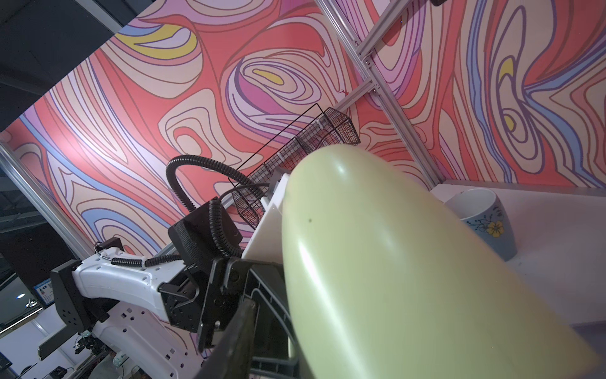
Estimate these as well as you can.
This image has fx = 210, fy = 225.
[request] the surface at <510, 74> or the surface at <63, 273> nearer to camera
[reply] The surface at <63, 273>
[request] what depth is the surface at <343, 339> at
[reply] ~0.063 meters
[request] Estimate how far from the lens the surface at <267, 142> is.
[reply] ~0.681 meters
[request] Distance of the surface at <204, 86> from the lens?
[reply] ~0.658 meters
